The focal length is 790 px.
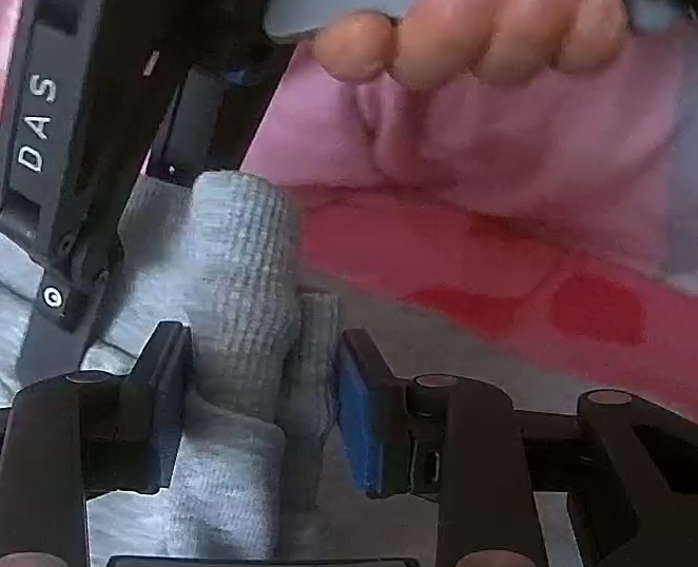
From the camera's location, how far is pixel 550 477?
0.319ft

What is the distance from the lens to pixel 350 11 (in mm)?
163

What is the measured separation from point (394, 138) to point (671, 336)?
169 millimetres

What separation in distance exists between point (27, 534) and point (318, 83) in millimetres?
335

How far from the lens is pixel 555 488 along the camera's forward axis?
0.323ft

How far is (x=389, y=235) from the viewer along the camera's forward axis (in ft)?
1.345

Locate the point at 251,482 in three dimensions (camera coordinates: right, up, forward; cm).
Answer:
(-1.6, -3.5, 13.6)

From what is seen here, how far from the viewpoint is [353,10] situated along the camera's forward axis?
0.534ft

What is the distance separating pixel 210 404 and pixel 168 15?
70 mm

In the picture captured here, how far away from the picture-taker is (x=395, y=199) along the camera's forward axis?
1.433 ft

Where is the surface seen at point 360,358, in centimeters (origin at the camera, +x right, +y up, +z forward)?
(0.2, -1.2, 12.6)

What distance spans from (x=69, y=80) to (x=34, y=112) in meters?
0.012

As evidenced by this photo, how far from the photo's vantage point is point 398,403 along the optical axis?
4.29 inches

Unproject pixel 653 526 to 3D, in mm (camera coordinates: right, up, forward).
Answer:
(29, -24, 71)

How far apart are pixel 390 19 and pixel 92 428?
10.7 cm

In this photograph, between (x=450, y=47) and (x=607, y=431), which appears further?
(x=450, y=47)

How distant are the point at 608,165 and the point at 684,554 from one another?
309 millimetres

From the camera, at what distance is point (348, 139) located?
0.403 m

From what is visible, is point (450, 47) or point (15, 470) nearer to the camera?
point (15, 470)

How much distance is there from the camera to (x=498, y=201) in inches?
15.64
